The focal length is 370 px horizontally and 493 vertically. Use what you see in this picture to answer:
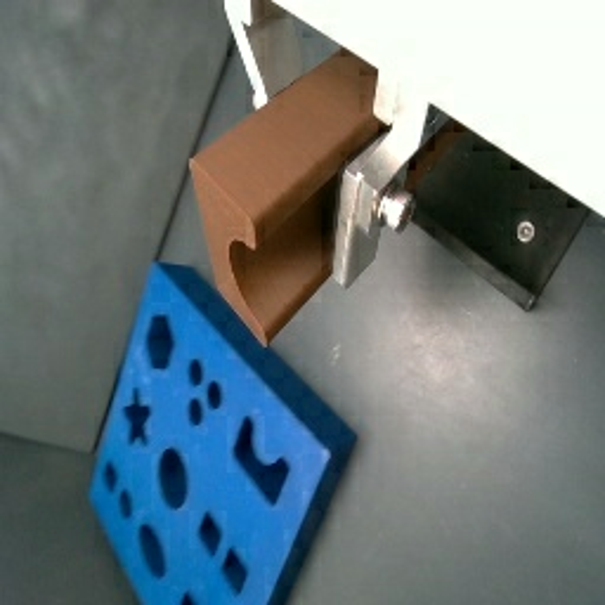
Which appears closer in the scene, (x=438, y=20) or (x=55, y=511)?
(x=438, y=20)

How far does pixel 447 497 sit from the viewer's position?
0.262m

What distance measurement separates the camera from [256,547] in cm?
29.1

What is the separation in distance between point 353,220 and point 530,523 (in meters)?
0.216

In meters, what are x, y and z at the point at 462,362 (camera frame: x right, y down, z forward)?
(0.117, 0.030, 0.259)

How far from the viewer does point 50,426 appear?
47.9 centimetres

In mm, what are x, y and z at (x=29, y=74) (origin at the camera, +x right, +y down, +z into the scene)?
(-257, -167, 354)

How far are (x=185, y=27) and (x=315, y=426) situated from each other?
12.27 inches

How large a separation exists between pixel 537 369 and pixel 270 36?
0.221 metres

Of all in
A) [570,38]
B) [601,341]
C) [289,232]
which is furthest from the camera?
[601,341]

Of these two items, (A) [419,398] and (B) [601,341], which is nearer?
(B) [601,341]

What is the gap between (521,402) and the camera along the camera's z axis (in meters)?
0.239

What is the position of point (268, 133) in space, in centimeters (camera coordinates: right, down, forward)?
(-0.9, -4.0, 11.5)

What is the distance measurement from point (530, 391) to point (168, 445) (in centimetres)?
30.0

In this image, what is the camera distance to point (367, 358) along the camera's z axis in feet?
0.974

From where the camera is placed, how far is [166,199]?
1.352 ft

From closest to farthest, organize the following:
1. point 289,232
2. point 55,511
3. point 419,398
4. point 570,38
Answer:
point 570,38 < point 289,232 < point 419,398 < point 55,511

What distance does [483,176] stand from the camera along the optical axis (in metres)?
0.248

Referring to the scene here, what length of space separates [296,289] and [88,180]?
13.87 inches

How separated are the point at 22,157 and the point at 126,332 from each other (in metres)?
0.175

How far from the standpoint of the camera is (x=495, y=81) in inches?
2.58

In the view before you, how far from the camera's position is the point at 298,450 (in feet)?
0.890

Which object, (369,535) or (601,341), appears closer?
(601,341)
